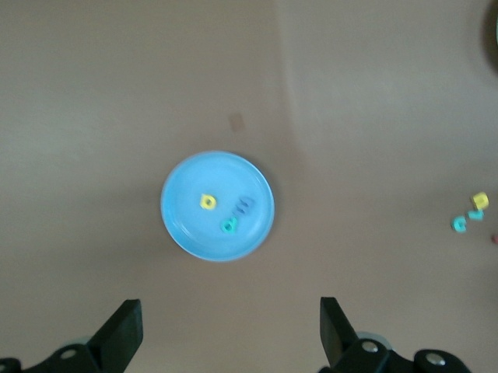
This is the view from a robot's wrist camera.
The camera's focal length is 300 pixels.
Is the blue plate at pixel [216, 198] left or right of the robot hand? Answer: left
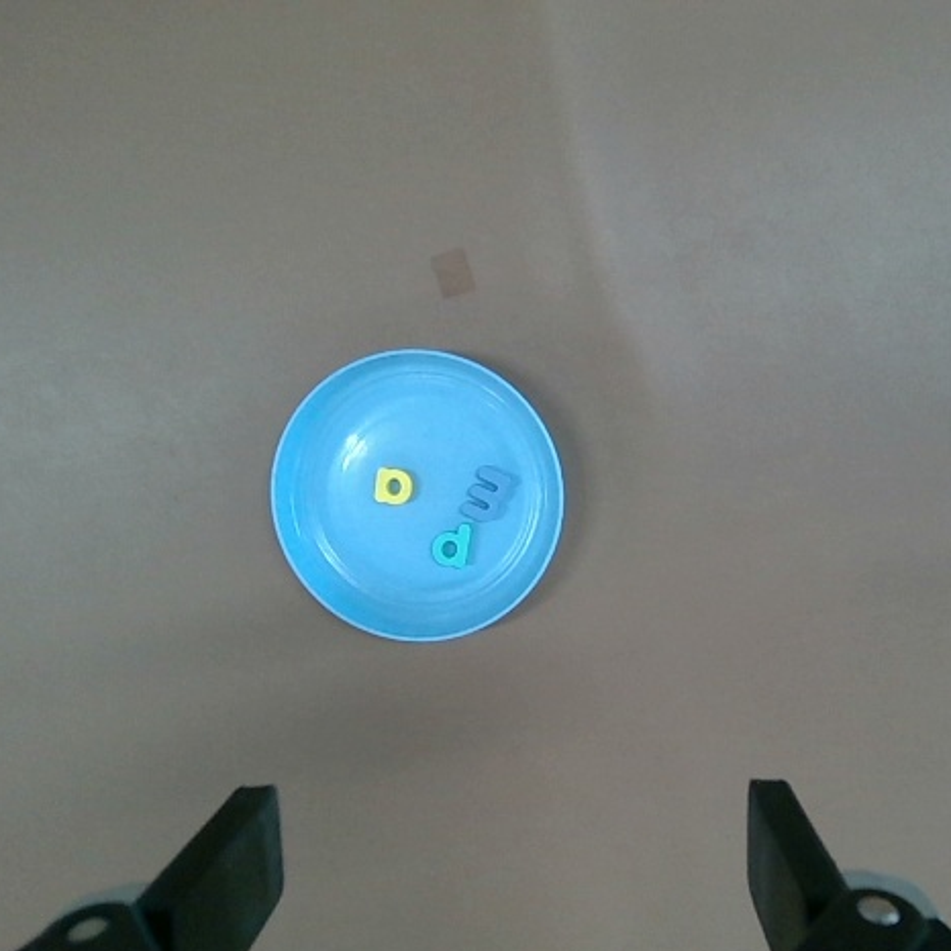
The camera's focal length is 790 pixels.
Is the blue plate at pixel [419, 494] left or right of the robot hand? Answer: left
